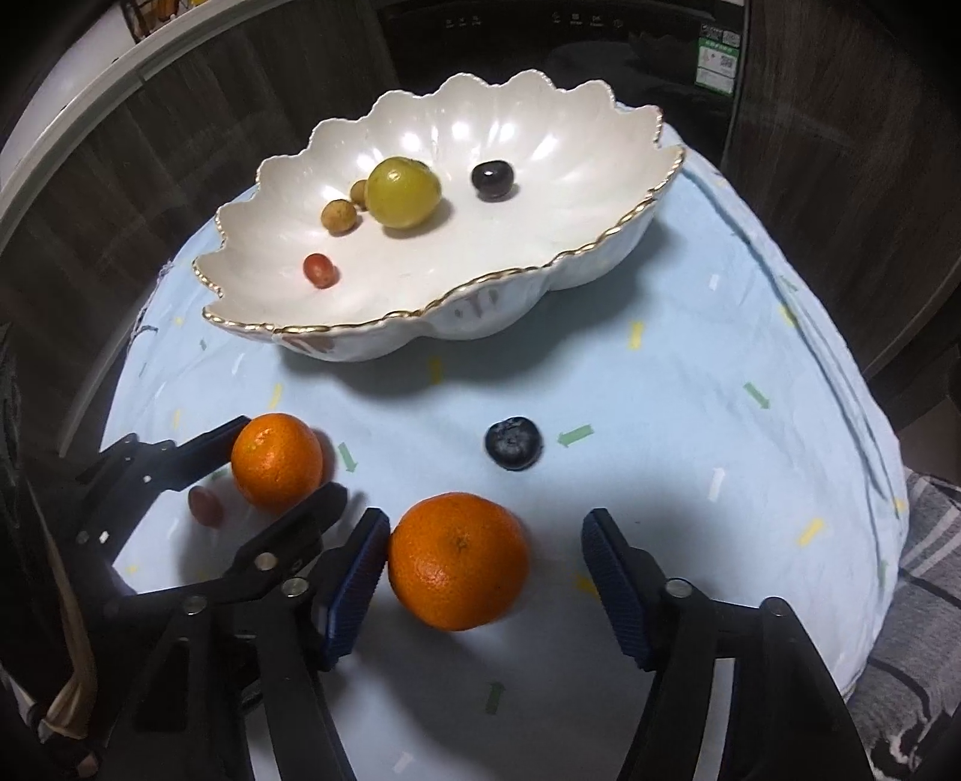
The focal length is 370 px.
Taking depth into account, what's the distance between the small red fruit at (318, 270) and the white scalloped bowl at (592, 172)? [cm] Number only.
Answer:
18.2
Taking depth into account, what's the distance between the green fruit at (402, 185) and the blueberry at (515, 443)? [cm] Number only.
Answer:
15.9
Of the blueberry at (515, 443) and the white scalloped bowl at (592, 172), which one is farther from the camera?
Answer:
white scalloped bowl
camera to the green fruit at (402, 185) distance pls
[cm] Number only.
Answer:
17.9
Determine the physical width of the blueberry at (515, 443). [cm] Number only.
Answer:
2.1
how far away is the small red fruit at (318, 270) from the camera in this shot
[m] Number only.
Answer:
0.195
